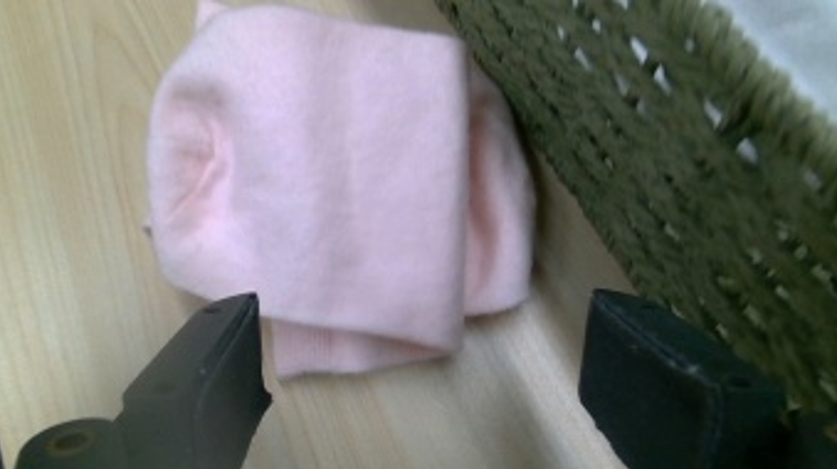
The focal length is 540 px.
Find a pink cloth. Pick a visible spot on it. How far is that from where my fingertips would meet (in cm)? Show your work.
Where the fingertips would meet: pixel (419, 327), depth: about 11.2 cm
Pink cloth: pixel (344, 193), depth: about 14.0 cm
Forward = object depth - fingertip depth = 14.0 - 11.2 = 2.8 cm
Right of the fingertips: about -1.7 cm
Down from the fingertips: about -3.3 cm
Distance = sqrt(forward^2 + right^2 + down^2) = sqrt(2.8^2 + (-1.7)^2 + (-3.3)^2) = 4.6 cm
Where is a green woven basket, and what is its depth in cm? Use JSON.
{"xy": [741, 213], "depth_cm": 9.8}
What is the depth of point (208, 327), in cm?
8.7
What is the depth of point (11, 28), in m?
0.207
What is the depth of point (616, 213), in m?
0.140
